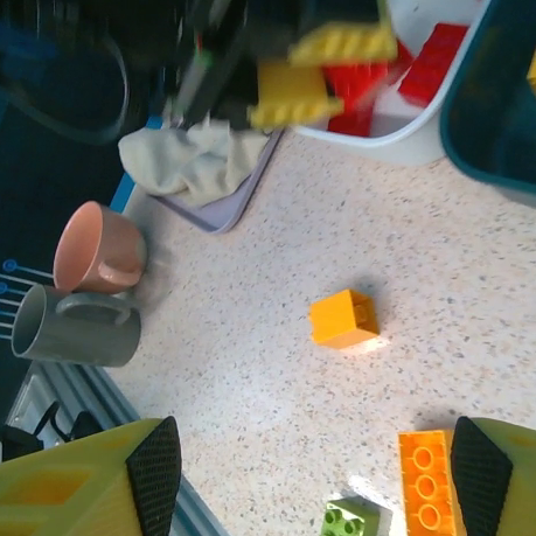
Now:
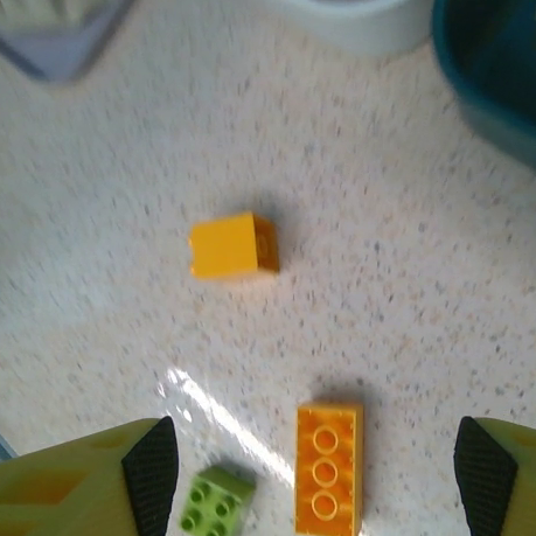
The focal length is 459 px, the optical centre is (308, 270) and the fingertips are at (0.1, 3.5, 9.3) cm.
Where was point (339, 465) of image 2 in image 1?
[437, 479]
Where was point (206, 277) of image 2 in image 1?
[324, 343]
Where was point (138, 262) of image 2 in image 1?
[280, 343]
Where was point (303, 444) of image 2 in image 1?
[406, 464]
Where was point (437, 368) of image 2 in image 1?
[514, 391]
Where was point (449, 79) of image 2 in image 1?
[464, 172]
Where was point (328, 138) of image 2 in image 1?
[402, 227]
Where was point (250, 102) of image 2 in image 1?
[346, 214]
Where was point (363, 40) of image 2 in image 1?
[411, 153]
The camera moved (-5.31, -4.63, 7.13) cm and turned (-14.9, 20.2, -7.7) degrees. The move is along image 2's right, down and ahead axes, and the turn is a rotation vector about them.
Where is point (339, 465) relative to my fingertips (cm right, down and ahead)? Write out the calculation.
Same point in image 1: (437, 479)
Lens distortion: small
With the camera's turn undone = (437, 479) rotated by (14.9, -20.2, 7.7) degrees = (250, 347)
Disparity in y = 347 - 465 = -118 px
Pixels from centre = 347 - 270 = 77 px
Depth = (focal length × move down - pixels from centre × move ahead) / disparity = (459 × (-4.63) - 77 × 7.13) / (-118) = (-2125.17 - 549.01) / (-118) = -2674.18 / (-118) = 22.7 cm
Right of the camera = (x - centre x) × depth / focal length = (339 - 308) × 22.7 / 459 = 1.5 cm
Down from the camera = (y - centre y) × depth / focal length = (465 - 270) × 22.7 / 459 = 9.6 cm
Offset = (right, down, depth) - fingertips = (1.5, 9.6, 22.7) - (0.1, 3.5, 9.3) = (1.4, 6.1, 13.4) cm
Between the fingers? no
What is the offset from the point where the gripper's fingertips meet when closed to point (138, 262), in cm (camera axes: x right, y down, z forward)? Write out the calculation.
Same point in image 1: (280, 343)
Lens distortion: small
With the camera's turn undone = (280, 343) rotated by (14.9, -20.2, 7.7) degrees = (105, 207)
Disparity in y = 207 - 262 = -55 px
Pixels from centre = 207 - 270 = -63 px
Depth = (focal length × move down - pixels from centre × move ahead) / disparity = (459 × (-4.63) - (-63) × 7.13) / (-55) = (-2125.17 - (-449.19)) / (-55) = -1675.98 / (-55) = 30.5 cm
Right of the camera = (x - centre x) × depth / focal length = (138 - 308) × 30.5 / 459 = -11.3 cm
Down from the camera = (y - centre y) × depth / focal length = (262 - 270) × 30.5 / 459 = -0.5 cm
Offset = (right, down, depth) - fingertips = (-11.3, -0.5, 30.5) - (0.1, 3.5, 9.3) = (-11.4, -4.0, 21.2) cm
Between the fingers? no
